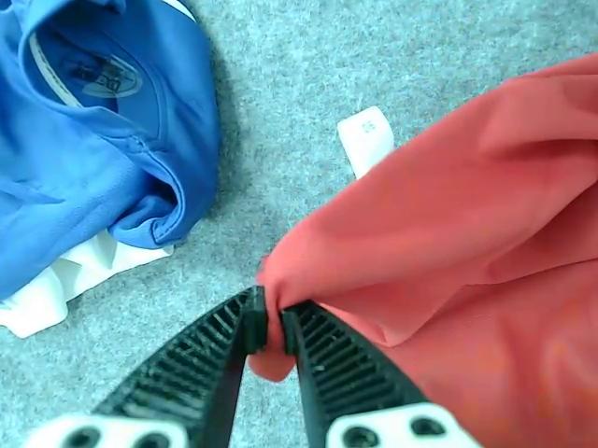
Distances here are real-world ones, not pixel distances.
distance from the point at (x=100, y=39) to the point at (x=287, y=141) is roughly 0.100 m
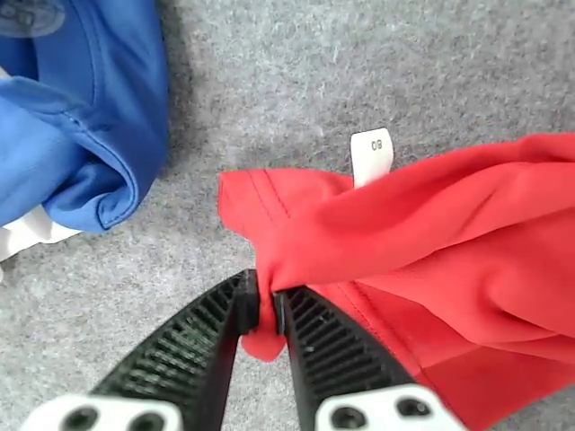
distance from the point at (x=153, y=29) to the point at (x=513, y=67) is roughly 0.145 m
